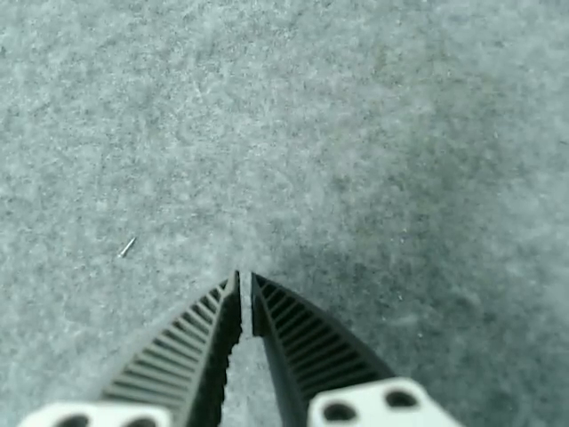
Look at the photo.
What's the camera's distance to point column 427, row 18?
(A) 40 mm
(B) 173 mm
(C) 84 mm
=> B
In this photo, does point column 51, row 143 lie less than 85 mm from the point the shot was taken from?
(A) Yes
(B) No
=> B
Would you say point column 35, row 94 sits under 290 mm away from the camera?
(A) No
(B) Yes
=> B
